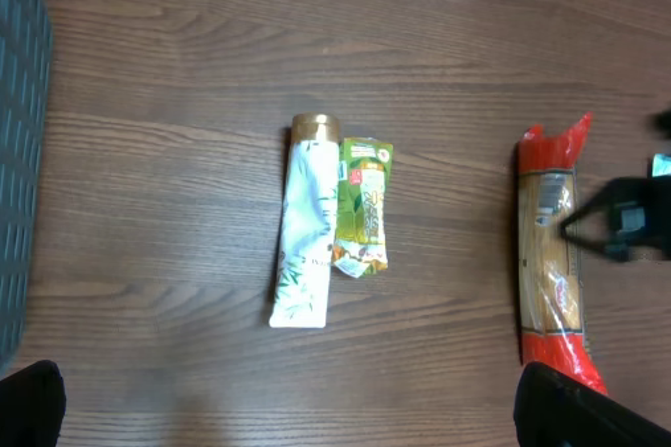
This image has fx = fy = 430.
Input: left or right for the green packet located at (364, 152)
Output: right
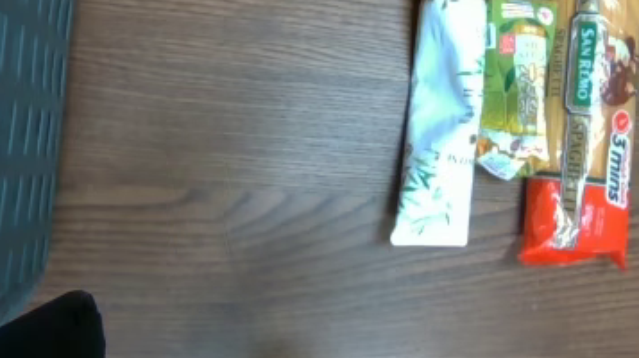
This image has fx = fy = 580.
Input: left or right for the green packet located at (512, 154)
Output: right
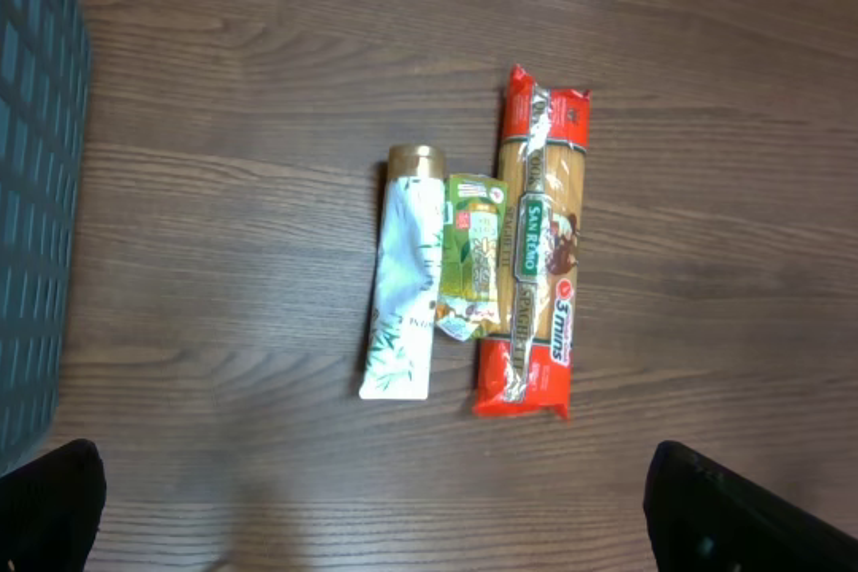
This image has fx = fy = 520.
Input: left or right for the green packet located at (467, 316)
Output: right
